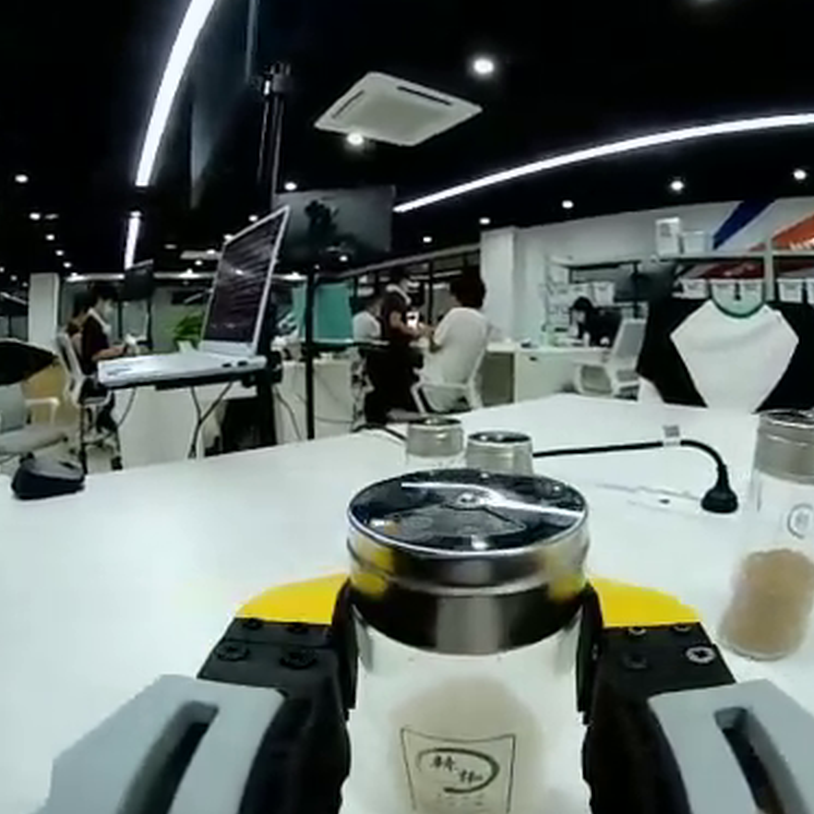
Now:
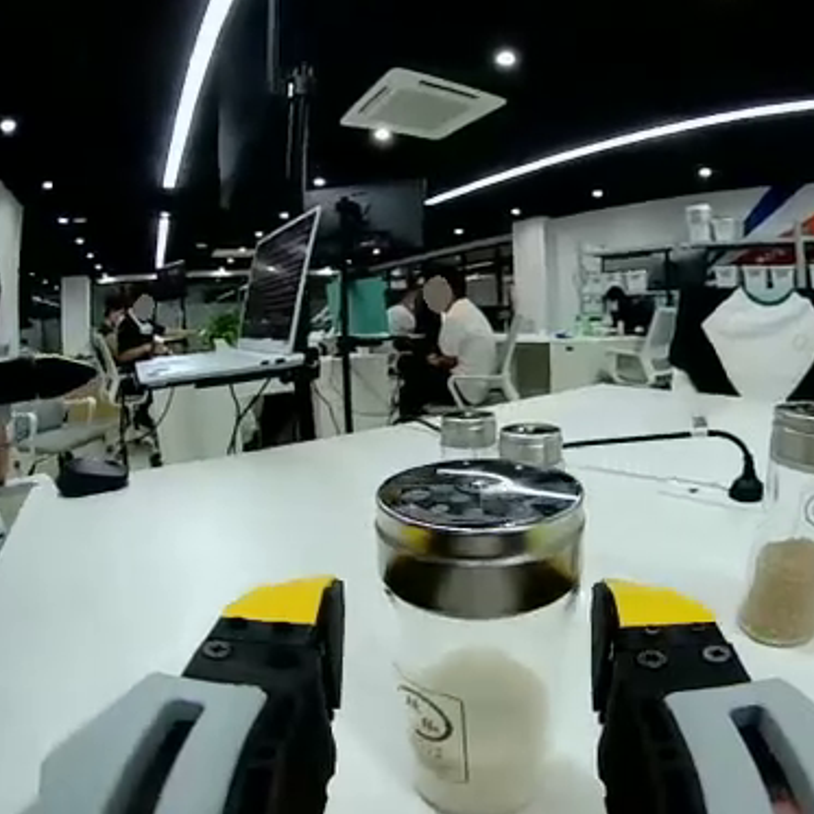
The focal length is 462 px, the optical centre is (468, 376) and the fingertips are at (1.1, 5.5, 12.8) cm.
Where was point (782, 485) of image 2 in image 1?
[765, 495]
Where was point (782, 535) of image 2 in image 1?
[763, 546]
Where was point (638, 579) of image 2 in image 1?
[623, 579]
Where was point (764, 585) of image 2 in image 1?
[746, 596]
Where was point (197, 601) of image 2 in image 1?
[157, 615]
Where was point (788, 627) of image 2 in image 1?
[772, 639]
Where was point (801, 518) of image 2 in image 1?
[784, 528]
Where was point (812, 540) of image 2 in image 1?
[795, 550]
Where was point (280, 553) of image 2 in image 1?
[245, 561]
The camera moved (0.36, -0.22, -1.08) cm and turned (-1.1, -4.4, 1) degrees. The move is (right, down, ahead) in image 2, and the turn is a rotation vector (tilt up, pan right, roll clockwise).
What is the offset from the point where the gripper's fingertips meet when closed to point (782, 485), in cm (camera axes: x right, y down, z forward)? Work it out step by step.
In image 1: (765, 495)
Lens distortion: too large to triangulate
Depth by eye ≈ 17.8 cm
Right of the camera ≈ 14.9 cm
Down from the camera ≈ 5.2 cm
Offset = (right, down, depth) − fingertips = (14.9, 5.2, 17.8) − (1.1, 5.5, 12.8) = (13.8, -0.3, 5.0) cm
Between the fingers? no
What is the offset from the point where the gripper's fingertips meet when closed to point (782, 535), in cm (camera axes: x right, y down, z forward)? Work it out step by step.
In image 1: (763, 546)
Lens distortion: too large to triangulate
Depth by eye ≈ 17.6 cm
Right of the camera ≈ 15.2 cm
Down from the camera ≈ 7.8 cm
Offset = (right, down, depth) − fingertips = (15.2, 7.8, 17.6) − (1.1, 5.5, 12.8) = (14.1, 2.3, 4.8) cm
Between the fingers? no
